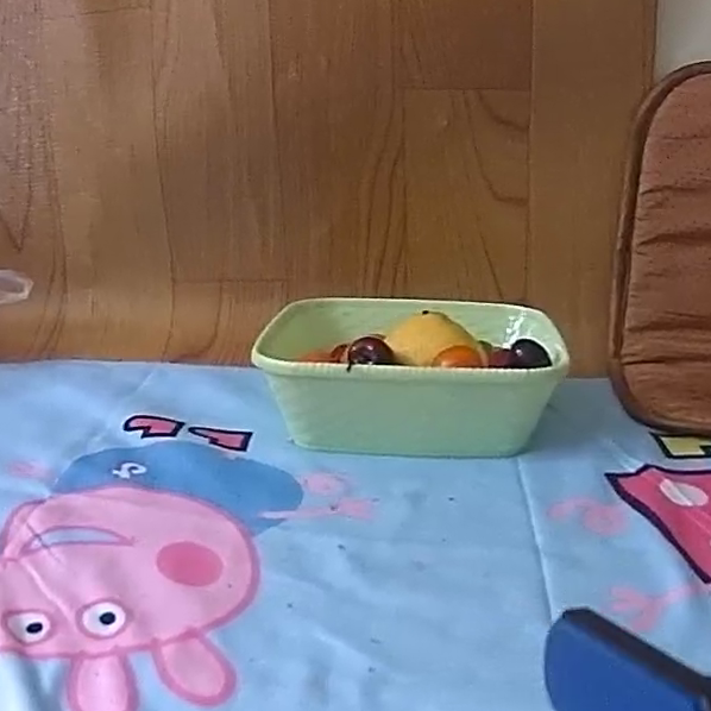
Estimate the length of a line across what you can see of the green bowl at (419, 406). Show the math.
Actual size ≈ 15.5 cm
Opposite edges: (261, 371), (560, 383)
Size in the image = √((560 − 261)² + (383 − 371)²) = 299 px
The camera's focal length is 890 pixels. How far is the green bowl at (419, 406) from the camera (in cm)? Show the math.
Distance from the camera = focal length × actual size / size in the image = 890 × 15.5 / 299 = 46.1 cm
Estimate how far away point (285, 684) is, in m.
0.298
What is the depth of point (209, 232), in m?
0.646
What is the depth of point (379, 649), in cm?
31.3
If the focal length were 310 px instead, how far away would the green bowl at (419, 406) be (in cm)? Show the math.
Distance from the camera = focal length × actual size / size in the image = 310 × 15.5 / 299 = 16.1 cm
